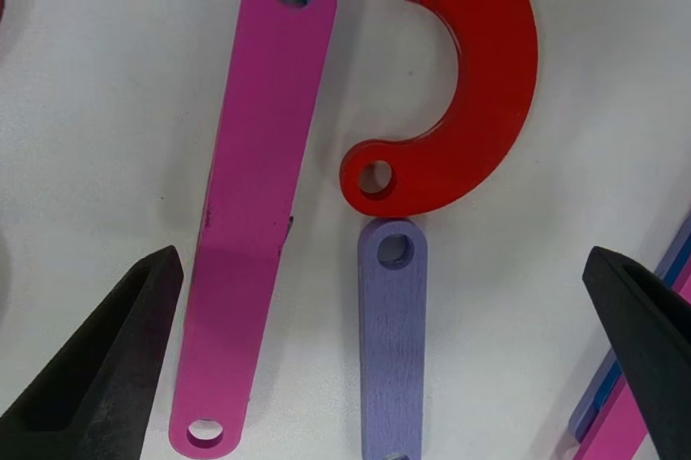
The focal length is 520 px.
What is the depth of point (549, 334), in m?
0.166
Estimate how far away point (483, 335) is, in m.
0.161
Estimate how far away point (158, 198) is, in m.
0.128
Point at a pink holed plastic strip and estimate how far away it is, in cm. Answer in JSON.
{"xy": [282, 33], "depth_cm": 11.1}
